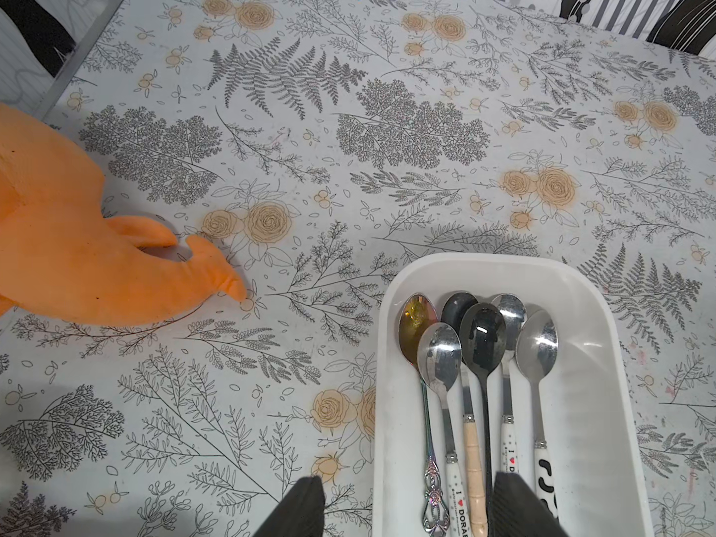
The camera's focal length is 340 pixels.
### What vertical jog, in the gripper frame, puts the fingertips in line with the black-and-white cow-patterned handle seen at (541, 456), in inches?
Go 5.1 inches down.

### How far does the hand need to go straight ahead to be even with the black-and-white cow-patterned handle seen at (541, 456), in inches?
About 4.6 inches, forward only.

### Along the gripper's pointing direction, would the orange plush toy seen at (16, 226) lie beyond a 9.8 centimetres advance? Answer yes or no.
yes

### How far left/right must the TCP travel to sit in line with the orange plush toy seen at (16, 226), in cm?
That's 23.7 centimetres to the left.

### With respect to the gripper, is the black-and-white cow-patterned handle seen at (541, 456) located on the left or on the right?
The black-and-white cow-patterned handle seen at (541, 456)? right.

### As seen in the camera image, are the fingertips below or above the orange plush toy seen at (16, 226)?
The fingertips appear below the orange plush toy seen at (16, 226) in the camera image.

